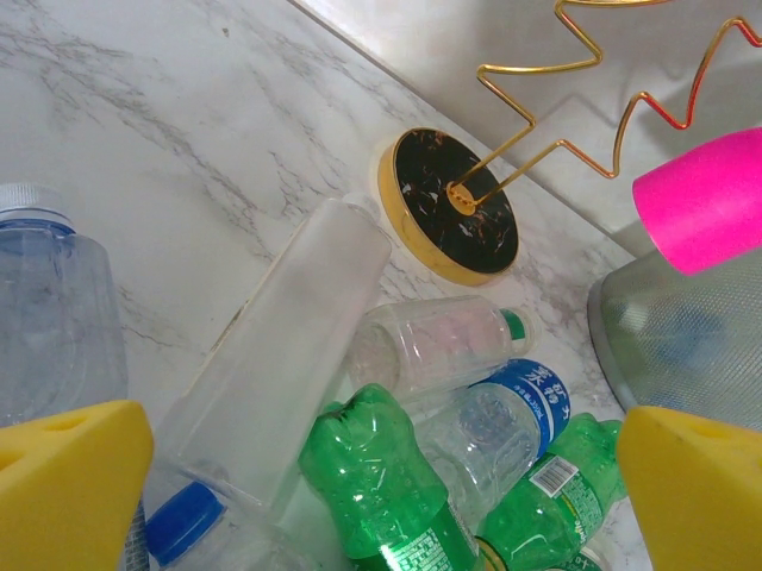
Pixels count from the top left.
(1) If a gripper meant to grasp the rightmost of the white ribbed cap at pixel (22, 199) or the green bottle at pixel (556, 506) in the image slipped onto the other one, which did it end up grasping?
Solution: The white ribbed cap.
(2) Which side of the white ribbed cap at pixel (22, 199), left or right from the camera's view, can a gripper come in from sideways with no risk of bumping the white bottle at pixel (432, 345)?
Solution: Left.
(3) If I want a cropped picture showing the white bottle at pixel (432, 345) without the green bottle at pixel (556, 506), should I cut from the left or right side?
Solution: Right.
